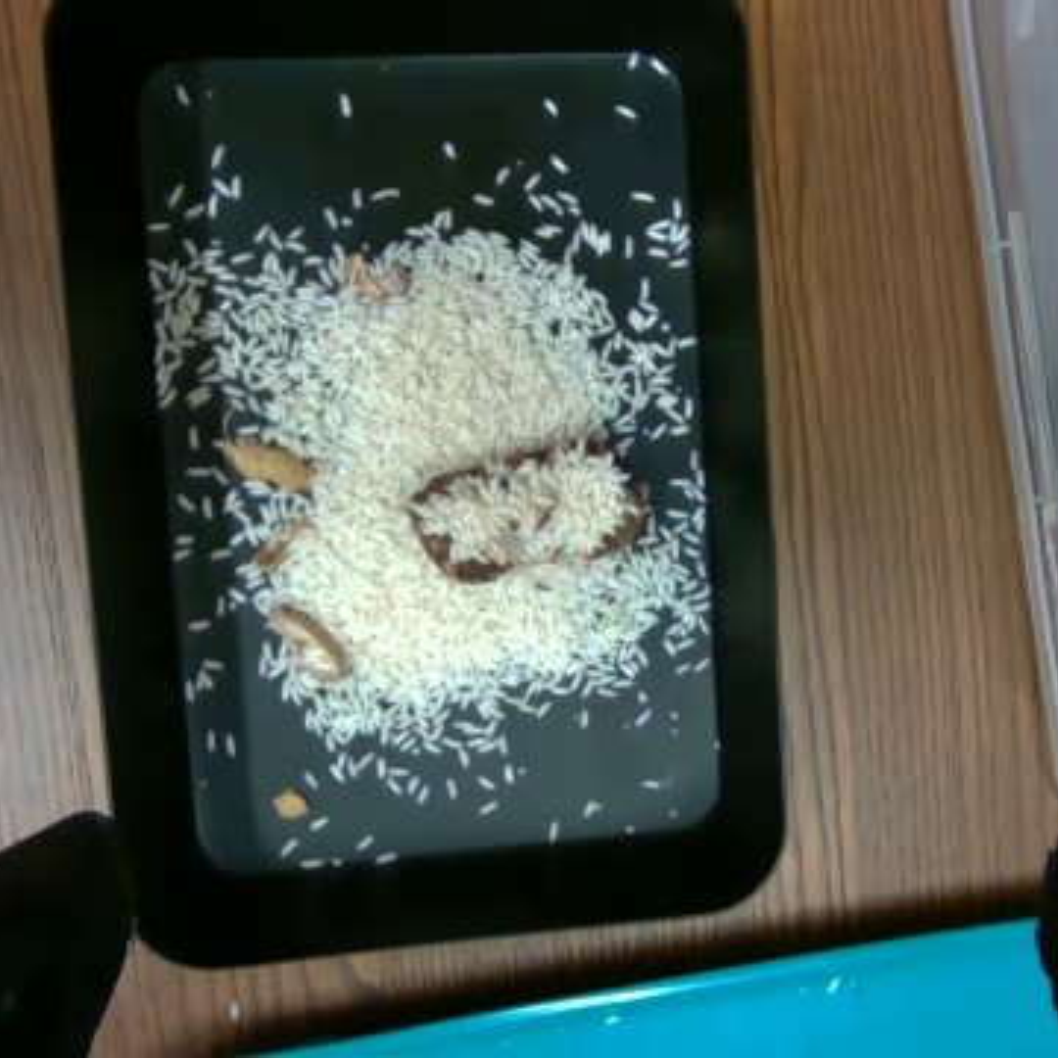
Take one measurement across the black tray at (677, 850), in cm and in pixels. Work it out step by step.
True size ≈ 20.8 cm
Edge pixels: (86, 485), (761, 447)
Size in the image = √((761 - 86)² + (485 - 447)²) = 676 px
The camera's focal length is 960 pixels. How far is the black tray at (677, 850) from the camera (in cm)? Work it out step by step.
Distance from the camera = focal length · true size / size in the image = 960 · 20.8 / 676 = 29.5 cm
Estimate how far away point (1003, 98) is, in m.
0.314
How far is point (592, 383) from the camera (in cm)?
30.1
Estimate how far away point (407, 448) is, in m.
0.294
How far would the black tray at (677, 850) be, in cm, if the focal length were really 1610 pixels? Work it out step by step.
Distance from the camera = focal length · true size / size in the image = 1610 · 20.8 / 676 = 49.5 cm
